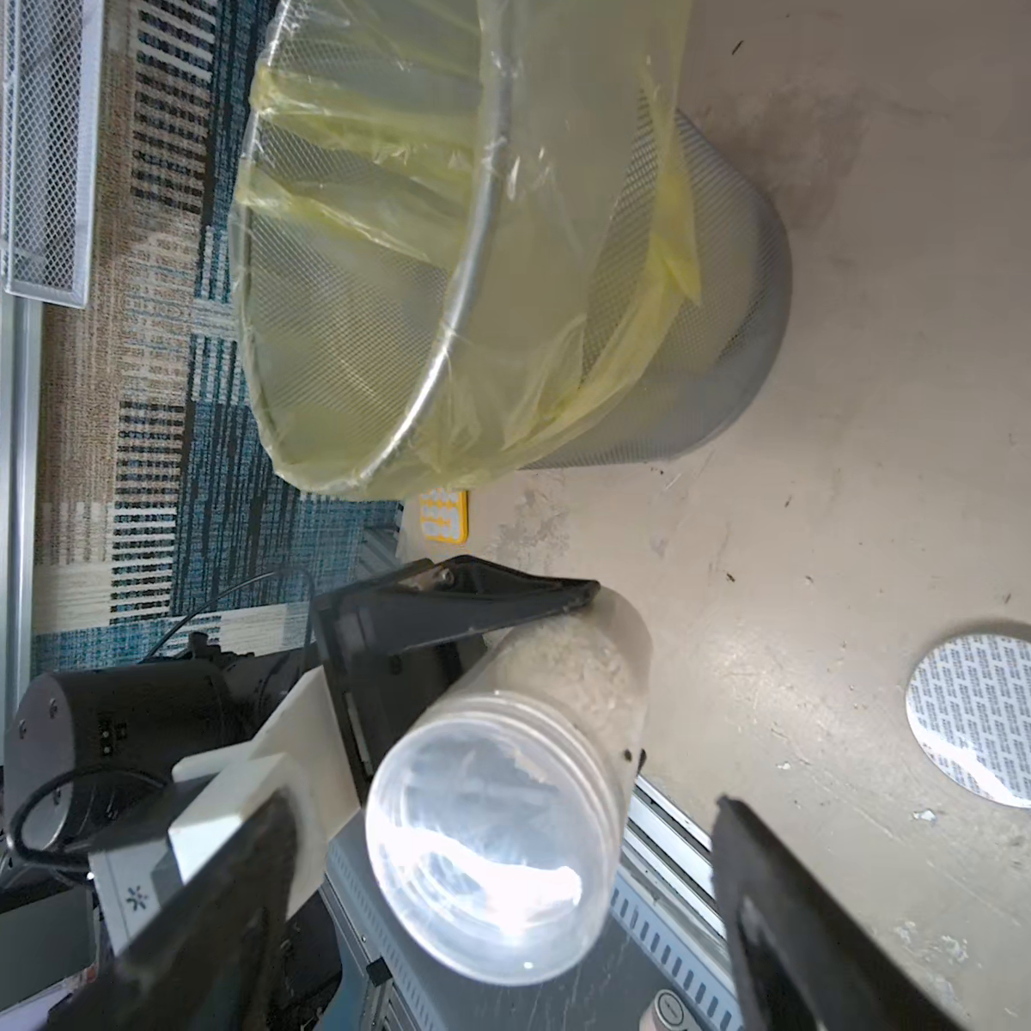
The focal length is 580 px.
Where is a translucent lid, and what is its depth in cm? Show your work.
Location: (493, 828)
Edges: (409, 931), (589, 751)
Size in the image = √((589 - 409)² + (931 - 751)²) = 255 px
Physical size ≈ 5.5 cm
Depth = focal length · physical size / size in the image = 580 · 5.5 / 255 = 12.5 cm
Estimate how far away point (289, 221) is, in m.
0.376
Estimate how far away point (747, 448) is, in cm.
41.3
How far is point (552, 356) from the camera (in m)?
0.236
